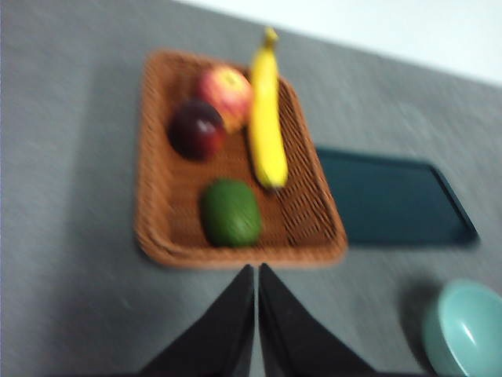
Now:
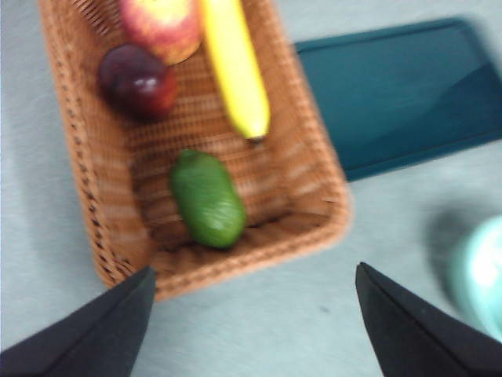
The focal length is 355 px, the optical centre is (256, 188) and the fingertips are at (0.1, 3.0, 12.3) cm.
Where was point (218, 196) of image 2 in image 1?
[246, 206]
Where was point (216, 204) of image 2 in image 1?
[244, 209]
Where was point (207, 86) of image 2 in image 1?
[240, 153]
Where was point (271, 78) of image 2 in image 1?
[291, 151]
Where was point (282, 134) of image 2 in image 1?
[293, 191]
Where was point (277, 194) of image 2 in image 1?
[283, 233]
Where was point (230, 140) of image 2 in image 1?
[253, 188]
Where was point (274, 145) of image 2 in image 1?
[285, 198]
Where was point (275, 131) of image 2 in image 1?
[288, 188]
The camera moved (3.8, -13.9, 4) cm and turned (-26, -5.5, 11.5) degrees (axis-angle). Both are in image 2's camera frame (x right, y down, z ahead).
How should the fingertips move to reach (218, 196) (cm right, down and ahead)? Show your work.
In image 1: (246, 206)
Lens distortion: small
Corrected for the turn = (246, 206) rotated by (26, 5.5, -11.5) degrees = (268, 36)
Shift in y = 36 - 196 = -160 px
Pixels from centre = 36 - 188 = -152 px
Depth = (focal length * move down - pixels from centre * move ahead) / shift = (355 * (-13.9) - (-152) * 4) / (-160) = (-4934.5 - (-608)) / (-160) = -4326.5 / (-160) = 27.0 cm
Right of the camera = (x - centre x) * depth / focal length = (218 - 256) * 27.0 / 355 = -2.9 cm
Down from the camera = (y - centre y) * depth / focal length = (196 - 188) * 27.0 / 355 = 0.6 cm
Offset = (right, down, depth) - fingertips = (-2.9, 0.6, 27.0) - (0.1, 3.0, 12.3) = (-3.0, -2.4, 14.7) cm
Would the fingertips close on that exact spot? no
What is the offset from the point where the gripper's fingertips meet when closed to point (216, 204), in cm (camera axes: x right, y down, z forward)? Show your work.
In image 1: (244, 209)
Lens distortion: small
Corrected for the turn = (244, 209) rotated by (26, 5.5, -11.5) degrees = (266, 40)
Shift in y = 40 - 204 = -164 px
Pixels from centre = 40 - 188 = -148 px
Depth = (focal length * move down - pixels from centre * move ahead) / shift = (355 * (-13.9) - (-148) * 4) / (-164) = (-4934.5 - (-592)) / (-164) = -4342.5 / (-164) = 26.5 cm
Right of the camera = (x - centre x) * depth / focal length = (216 - 256) * 26.5 / 355 = -3.0 cm
Down from the camera = (y - centre y) * depth / focal length = (204 - 188) * 26.5 / 355 = 1.2 cm
Offset = (right, down, depth) - fingertips = (-3.0, 1.2, 26.5) - (0.1, 3.0, 12.3) = (-3.1, -1.8, 14.2) cm
Would the fingertips close on that exact spot? no
